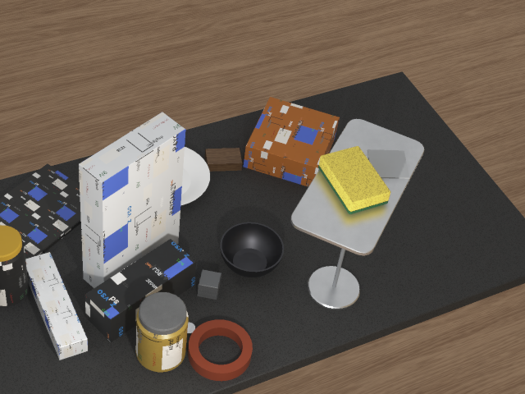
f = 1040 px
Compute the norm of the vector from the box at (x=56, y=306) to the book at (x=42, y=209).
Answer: 0.25 metres.
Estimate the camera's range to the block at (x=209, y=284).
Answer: 1.85 metres.
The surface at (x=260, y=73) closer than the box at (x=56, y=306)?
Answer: No.
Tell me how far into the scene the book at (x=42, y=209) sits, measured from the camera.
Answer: 1.96 metres.
